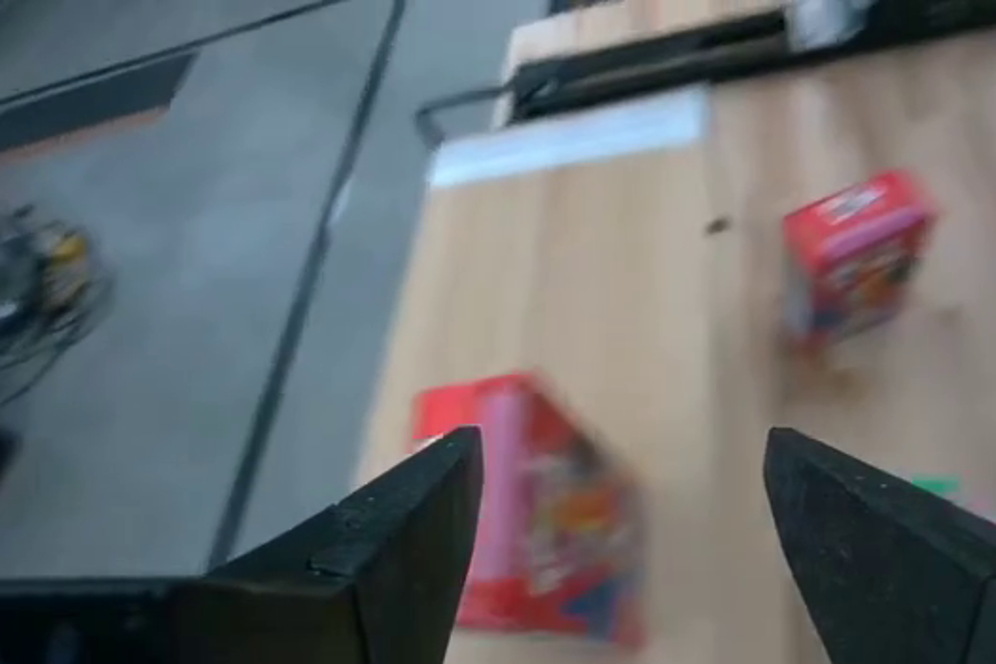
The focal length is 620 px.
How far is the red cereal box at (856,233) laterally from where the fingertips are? Right 14.8cm
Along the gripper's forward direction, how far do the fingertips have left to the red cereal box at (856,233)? 24.4cm
